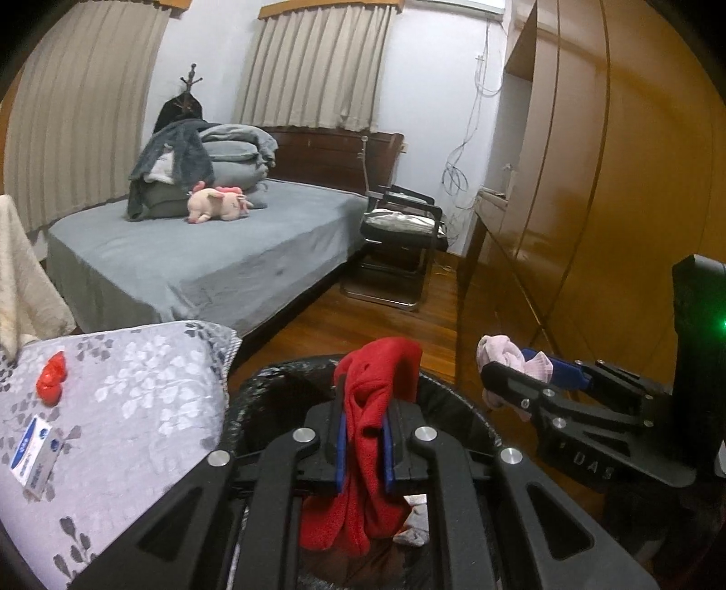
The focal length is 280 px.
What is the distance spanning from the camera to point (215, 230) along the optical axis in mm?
963

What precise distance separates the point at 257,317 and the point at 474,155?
2.071 meters

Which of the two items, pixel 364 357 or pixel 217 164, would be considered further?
pixel 217 164

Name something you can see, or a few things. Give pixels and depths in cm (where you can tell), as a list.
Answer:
- plush pig (218, 207): 107.1 cm
- red knitted cloth (363, 454): 8.7 cm
- floral-covered table (127, 400)
- black-lined bin (458, 409): 36.0 cm
- grey bed (204, 259): 73.5 cm
- chair (399, 236): 142.7 cm

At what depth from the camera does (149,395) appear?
0.900ft

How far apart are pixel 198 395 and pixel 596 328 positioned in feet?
1.835

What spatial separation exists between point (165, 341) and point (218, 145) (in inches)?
49.45

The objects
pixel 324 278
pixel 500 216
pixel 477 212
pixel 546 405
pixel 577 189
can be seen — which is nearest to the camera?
pixel 546 405

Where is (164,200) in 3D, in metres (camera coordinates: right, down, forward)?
(-1.024, -0.563, 1.094)

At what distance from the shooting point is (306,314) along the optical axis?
4.623 feet

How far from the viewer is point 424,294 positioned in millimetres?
1685

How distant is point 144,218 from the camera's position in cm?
107.8

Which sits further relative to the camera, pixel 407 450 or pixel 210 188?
pixel 210 188

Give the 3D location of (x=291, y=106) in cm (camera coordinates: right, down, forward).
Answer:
(-66.1, -189.6, 203.7)

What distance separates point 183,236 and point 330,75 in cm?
204.4

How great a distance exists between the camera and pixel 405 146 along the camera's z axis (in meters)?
2.038

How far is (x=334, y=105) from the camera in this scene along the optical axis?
76.67 inches

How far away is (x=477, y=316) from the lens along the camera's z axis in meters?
1.128
